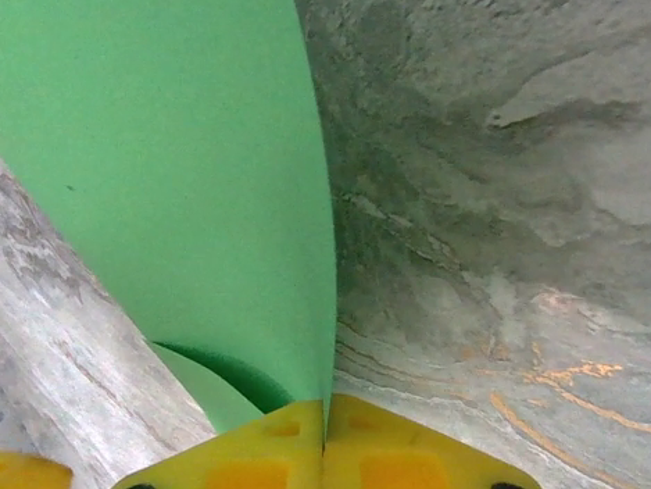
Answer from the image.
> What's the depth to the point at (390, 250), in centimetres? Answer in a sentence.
Looking through the camera, the point at (390, 250) is about 11.6 cm away.
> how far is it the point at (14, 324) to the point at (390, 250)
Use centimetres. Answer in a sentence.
A straight line from the point at (14, 324) to the point at (390, 250) would be 38.5 cm long.
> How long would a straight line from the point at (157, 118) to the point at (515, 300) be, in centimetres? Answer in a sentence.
From the point at (157, 118) to the point at (515, 300) it is 9.2 cm.
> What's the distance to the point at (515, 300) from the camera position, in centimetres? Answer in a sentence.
Measured from the camera, the point at (515, 300) is 10.1 cm away.
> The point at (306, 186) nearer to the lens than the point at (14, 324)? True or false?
True.
